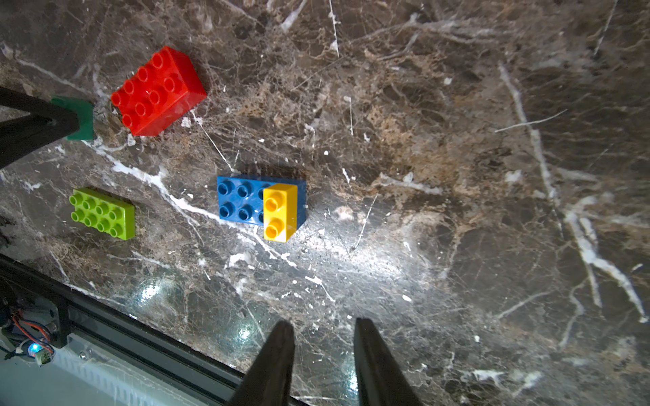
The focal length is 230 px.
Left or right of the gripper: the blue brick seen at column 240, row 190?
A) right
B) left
B
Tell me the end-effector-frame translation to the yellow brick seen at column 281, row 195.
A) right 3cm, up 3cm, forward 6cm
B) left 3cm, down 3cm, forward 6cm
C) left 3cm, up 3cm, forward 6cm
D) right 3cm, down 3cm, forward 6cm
C
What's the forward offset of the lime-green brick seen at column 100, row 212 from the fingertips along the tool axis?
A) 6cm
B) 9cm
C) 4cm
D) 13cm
D
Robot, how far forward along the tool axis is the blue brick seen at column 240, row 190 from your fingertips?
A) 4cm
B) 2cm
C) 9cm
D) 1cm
C
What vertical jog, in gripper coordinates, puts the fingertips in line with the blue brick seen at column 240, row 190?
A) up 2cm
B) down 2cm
A
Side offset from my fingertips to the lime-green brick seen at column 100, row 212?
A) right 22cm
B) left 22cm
B
